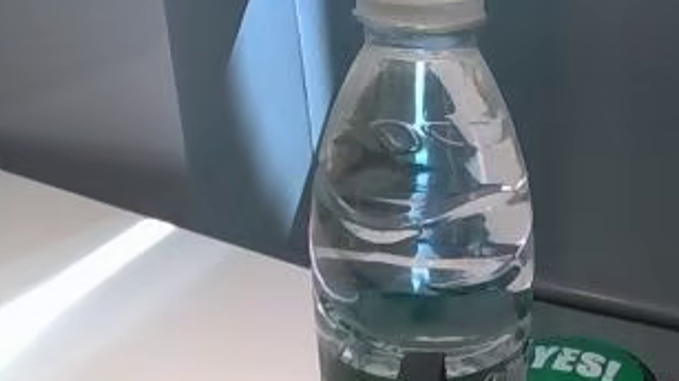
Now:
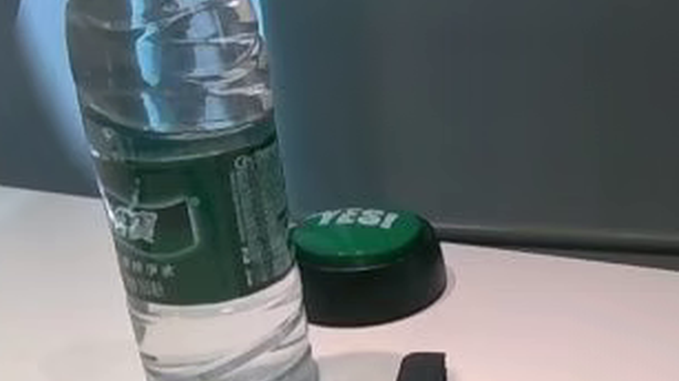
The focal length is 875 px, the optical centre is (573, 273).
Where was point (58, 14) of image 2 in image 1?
[272, 45]
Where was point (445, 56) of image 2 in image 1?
[648, 108]
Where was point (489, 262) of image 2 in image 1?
out of view
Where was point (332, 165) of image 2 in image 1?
hidden
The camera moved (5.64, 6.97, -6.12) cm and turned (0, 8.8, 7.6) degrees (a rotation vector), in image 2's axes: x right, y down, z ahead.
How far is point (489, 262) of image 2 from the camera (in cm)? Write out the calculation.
Same point in image 1: out of view, so can't triangulate
Estimated depth ≈ 48.4 cm
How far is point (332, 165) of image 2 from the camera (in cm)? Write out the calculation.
Same point in image 1: hidden, so can't triangulate
Estimated depth ≈ 103.6 cm
